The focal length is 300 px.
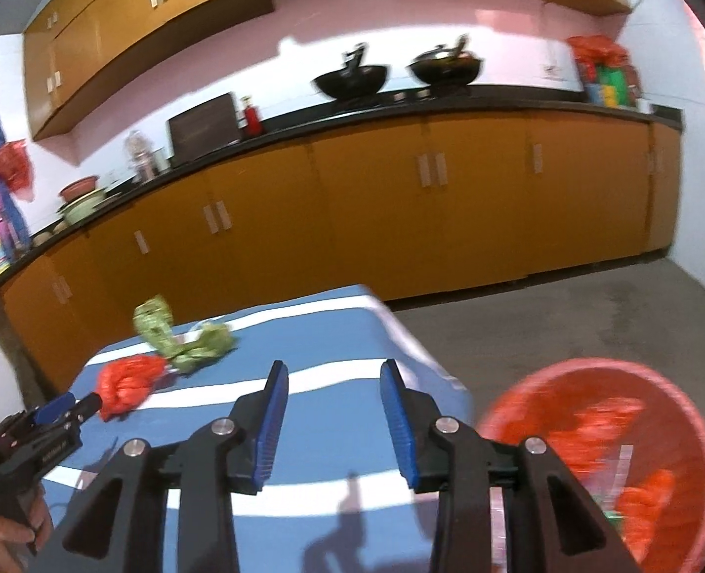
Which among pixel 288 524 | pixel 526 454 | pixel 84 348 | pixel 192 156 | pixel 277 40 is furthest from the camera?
pixel 192 156

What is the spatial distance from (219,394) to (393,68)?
1.50 meters

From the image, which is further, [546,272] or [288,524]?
[546,272]

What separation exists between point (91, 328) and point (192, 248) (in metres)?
0.66

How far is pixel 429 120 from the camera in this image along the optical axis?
32.84 inches

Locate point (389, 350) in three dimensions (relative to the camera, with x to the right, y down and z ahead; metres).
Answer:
(0.041, 0.070, 0.329)

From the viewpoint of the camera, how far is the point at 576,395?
0.24 m

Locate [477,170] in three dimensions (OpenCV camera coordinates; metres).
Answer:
(0.424, -0.389, 0.906)

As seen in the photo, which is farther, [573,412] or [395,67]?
[395,67]

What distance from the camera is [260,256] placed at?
3.519ft

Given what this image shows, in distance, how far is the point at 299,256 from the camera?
1072 millimetres

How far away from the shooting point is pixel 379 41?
3.626 feet

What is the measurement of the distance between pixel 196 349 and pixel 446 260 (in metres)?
0.93

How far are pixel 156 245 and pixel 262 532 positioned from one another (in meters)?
1.20

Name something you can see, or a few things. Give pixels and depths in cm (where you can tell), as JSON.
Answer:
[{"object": "table", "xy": [337, 447], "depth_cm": 22.3}, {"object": "red trash basket", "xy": [658, 393]}, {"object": "red bag", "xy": [132, 378], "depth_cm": 29.5}]

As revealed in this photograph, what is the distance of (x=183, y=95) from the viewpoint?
1.21 metres

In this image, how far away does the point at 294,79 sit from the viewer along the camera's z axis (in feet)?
3.97

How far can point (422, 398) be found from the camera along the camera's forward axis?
0.305ft
